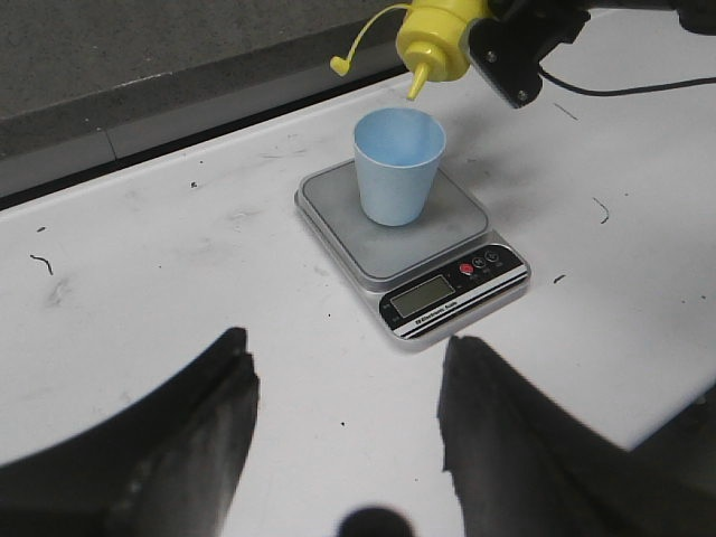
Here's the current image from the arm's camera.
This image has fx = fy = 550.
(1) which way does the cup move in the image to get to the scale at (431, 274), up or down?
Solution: Down.
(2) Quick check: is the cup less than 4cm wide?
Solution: No.
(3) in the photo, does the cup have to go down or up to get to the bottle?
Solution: Up.
